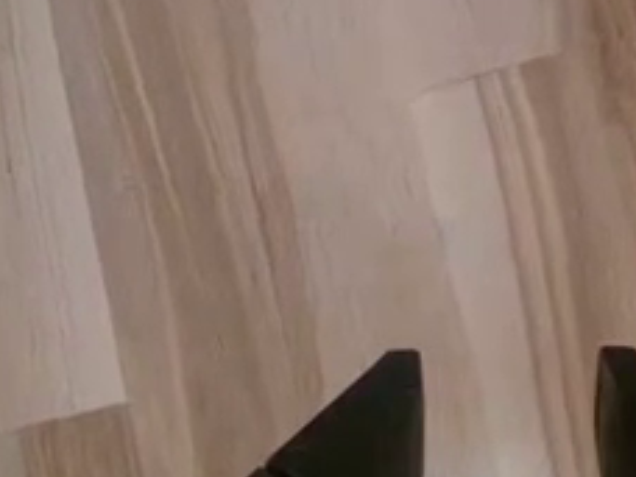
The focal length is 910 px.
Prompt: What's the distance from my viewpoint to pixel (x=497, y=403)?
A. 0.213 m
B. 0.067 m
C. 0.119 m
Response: A

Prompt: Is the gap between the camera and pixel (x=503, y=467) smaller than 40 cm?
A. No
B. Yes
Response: B

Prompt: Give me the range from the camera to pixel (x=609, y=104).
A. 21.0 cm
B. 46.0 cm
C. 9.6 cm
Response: A

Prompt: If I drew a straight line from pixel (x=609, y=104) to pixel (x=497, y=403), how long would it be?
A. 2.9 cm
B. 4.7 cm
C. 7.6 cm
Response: C

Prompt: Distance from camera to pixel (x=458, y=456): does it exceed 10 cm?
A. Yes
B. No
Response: A

